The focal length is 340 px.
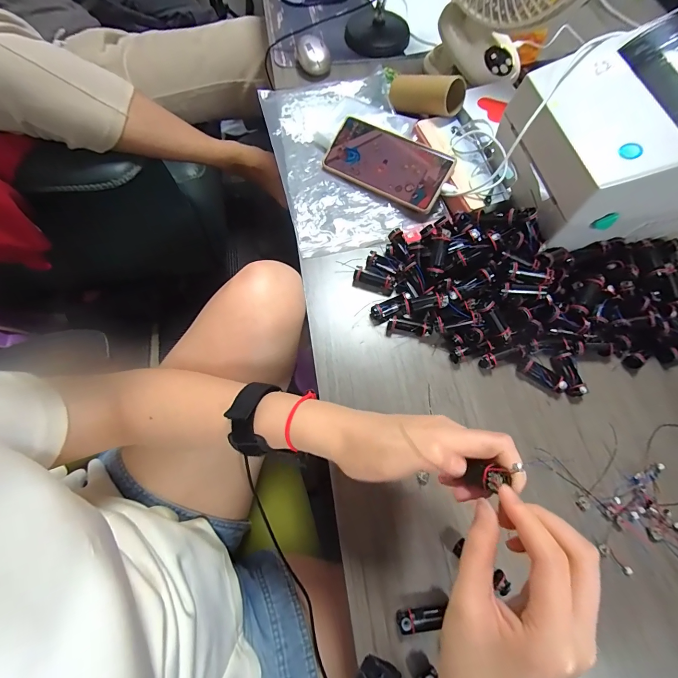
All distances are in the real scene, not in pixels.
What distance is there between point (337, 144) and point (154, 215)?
685 mm

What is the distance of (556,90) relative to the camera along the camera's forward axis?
1.148ft

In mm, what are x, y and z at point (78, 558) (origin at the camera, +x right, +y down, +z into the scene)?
(-167, 141, 221)

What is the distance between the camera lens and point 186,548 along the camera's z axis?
0.366 metres

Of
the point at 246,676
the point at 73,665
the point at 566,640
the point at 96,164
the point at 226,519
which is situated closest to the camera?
the point at 566,640

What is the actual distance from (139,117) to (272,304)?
0.581 m

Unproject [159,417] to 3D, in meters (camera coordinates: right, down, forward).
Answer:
(-0.160, 0.070, 0.308)

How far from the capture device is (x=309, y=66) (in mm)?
535

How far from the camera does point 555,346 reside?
1.232 feet

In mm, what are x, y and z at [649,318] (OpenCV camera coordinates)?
(333, -22, 369)

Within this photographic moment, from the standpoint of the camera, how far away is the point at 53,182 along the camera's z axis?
650 mm

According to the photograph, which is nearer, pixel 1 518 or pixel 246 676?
pixel 1 518

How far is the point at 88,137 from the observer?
2.039ft

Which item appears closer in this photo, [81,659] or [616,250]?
[81,659]

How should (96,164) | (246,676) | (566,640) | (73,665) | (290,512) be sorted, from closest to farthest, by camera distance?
(566,640) < (73,665) < (246,676) < (290,512) < (96,164)

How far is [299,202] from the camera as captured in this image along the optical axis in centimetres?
45.1

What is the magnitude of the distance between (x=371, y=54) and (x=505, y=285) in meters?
0.472

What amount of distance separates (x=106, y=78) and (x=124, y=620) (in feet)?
2.718

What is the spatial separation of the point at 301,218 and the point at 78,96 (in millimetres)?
505

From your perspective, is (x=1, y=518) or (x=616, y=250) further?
(x=616, y=250)

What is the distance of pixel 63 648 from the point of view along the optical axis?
196 millimetres

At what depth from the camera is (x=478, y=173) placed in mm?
433

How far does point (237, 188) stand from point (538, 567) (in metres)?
1.461
